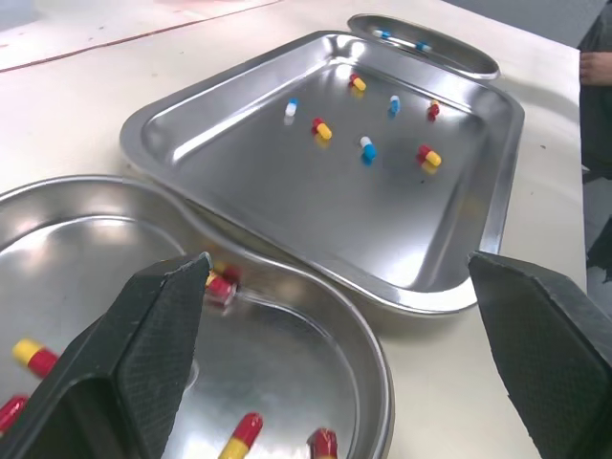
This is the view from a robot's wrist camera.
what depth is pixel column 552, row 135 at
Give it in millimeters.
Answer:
357 millimeters.
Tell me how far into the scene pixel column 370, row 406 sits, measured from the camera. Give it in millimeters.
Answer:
128 millimeters.
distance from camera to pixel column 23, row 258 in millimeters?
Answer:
151 millimeters.
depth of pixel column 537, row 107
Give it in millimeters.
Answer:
401 millimeters.
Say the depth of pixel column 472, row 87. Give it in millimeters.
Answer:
361 millimeters.
